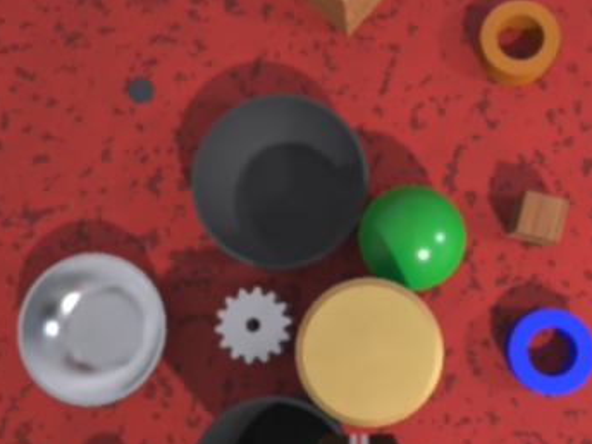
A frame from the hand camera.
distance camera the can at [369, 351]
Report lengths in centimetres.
Estimated at 29.3 centimetres.
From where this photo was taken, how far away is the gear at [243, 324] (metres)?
It's about 0.390 metres away.
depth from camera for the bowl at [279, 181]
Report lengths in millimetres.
It's about 420 millimetres away.
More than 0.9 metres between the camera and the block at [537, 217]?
nope
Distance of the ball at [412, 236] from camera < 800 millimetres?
yep
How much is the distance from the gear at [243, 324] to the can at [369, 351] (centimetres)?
Roughly 12.0 centimetres in a straight line.
